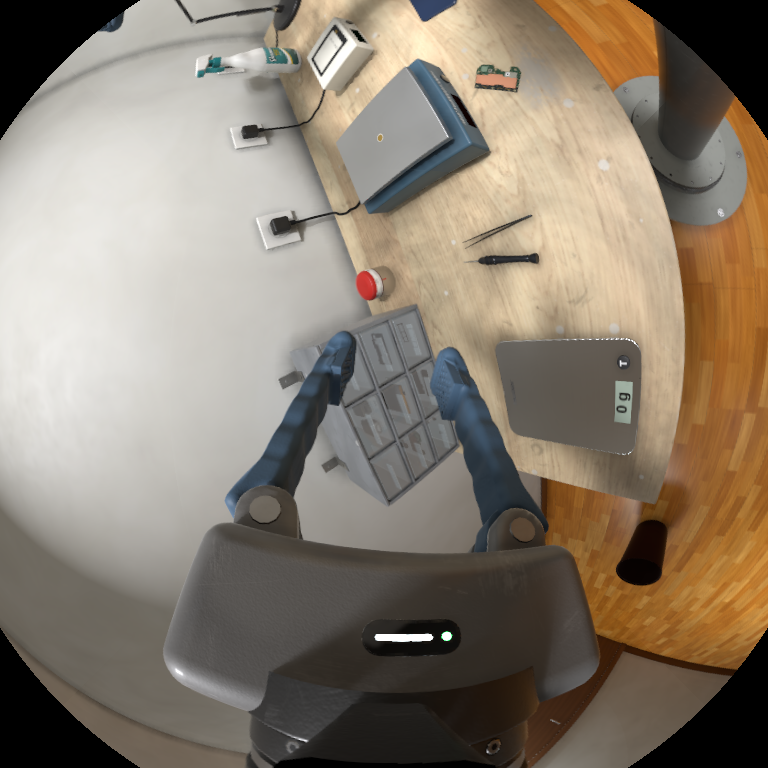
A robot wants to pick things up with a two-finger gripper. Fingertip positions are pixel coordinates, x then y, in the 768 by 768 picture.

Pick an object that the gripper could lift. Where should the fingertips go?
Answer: [[505, 246], [509, 270]]

